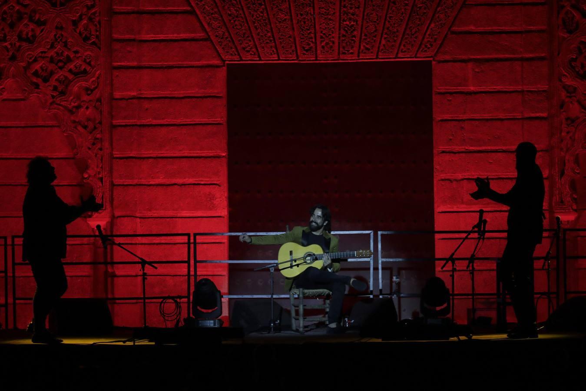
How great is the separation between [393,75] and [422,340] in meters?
7.20

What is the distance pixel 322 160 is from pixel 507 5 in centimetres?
314

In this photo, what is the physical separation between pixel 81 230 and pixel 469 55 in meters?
5.51

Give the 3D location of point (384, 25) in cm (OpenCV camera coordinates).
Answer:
(116, -216, 1736)

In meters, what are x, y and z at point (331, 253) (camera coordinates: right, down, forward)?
(0.40, 0.62, 14.39)

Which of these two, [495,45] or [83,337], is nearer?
[83,337]

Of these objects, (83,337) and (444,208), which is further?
(444,208)

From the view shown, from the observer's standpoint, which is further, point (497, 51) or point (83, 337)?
point (497, 51)

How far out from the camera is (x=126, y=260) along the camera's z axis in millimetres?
17500

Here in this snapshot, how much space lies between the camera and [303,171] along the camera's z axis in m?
18.2

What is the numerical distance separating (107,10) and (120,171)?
82.2 inches

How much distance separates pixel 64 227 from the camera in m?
12.5

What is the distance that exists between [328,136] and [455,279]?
2569 millimetres

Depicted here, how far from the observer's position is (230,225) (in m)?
18.2

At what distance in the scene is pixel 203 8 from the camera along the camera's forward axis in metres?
17.4

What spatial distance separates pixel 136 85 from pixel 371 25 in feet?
10.4

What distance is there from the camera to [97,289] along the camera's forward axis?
57.7ft

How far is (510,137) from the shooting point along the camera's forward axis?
17.4 metres

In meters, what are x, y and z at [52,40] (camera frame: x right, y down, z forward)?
(-3.11, -2.01, 17.70)

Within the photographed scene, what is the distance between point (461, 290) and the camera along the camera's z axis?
56.9 ft

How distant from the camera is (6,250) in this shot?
15.2 metres
